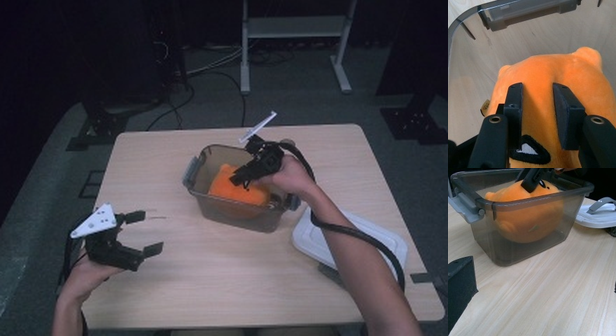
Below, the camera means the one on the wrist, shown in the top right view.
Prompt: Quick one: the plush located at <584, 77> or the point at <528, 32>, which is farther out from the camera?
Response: point at <528, 32>

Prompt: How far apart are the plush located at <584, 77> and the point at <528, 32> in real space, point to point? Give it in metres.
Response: 0.195

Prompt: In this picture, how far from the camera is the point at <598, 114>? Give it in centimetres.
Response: 9.8

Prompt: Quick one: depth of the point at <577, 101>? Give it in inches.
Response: 3.2

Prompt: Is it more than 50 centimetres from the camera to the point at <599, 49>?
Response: no

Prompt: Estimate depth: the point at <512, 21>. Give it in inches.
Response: 6.2

